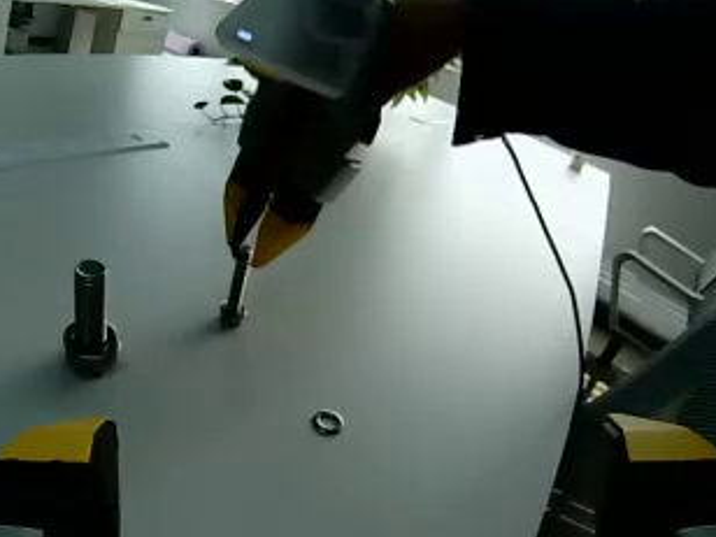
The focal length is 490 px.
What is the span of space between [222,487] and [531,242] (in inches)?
25.15

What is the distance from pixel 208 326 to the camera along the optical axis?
1.114 ft

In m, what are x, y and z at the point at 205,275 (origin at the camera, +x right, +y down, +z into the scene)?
(-0.126, 0.007, 0.396)

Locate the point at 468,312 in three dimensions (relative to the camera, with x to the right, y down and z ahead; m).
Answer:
(0.110, 0.045, 0.484)

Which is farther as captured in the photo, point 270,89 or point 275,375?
point 275,375

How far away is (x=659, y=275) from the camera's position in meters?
1.236

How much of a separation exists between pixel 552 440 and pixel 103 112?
723mm

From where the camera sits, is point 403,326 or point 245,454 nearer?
point 245,454

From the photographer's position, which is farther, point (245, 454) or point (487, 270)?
point (487, 270)

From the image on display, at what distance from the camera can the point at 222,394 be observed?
0.289m

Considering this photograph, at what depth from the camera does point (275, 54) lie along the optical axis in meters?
0.210

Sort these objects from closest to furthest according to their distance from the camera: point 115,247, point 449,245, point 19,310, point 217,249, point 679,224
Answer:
point 19,310 < point 115,247 < point 217,249 < point 449,245 < point 679,224

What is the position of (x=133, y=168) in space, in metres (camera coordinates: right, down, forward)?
(-0.266, -0.114, 0.531)

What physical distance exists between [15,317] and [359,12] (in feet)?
0.920

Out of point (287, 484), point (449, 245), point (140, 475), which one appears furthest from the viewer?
point (449, 245)

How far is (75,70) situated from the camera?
2.723ft

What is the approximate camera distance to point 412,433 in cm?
31.2

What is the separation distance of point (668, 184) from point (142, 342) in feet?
7.795

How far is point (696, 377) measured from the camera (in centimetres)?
28.6

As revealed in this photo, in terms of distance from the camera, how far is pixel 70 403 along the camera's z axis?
0.234 meters

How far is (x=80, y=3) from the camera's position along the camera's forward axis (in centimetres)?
216.4

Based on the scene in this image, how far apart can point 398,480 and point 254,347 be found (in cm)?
13.6

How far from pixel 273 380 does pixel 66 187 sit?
0.311 m
